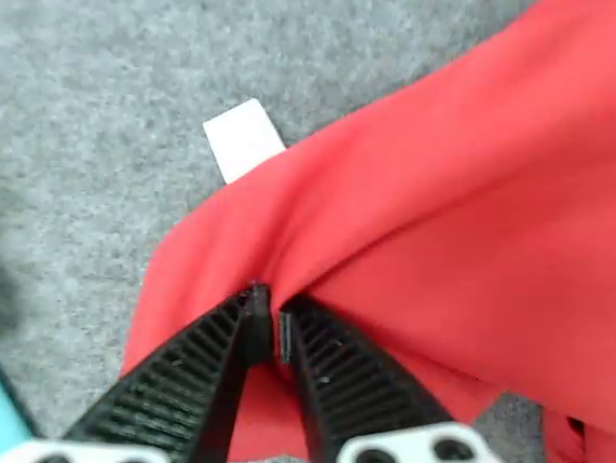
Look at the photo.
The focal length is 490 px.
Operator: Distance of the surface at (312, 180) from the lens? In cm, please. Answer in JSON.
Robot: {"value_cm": 12}
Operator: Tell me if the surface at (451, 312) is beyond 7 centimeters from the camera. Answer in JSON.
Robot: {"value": true}
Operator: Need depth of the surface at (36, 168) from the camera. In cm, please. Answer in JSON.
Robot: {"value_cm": 12}
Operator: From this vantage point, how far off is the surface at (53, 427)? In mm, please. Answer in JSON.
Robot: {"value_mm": 147}
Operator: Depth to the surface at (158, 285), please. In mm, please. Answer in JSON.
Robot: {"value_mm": 125}
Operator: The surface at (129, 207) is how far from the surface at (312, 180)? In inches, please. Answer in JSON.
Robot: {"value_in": 2}
